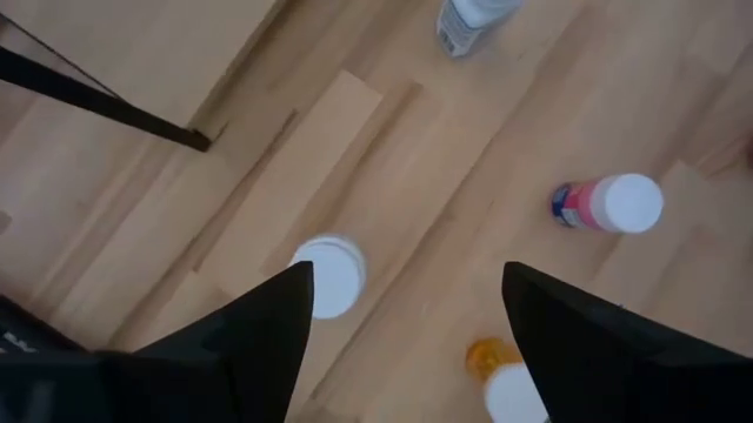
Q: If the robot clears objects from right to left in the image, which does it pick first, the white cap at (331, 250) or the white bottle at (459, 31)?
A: the white bottle
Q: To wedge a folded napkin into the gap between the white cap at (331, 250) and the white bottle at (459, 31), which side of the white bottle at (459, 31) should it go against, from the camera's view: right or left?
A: left
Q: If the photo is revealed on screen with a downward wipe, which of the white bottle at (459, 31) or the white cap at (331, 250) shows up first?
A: the white bottle
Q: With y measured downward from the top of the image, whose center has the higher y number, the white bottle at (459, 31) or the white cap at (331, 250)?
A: the white cap
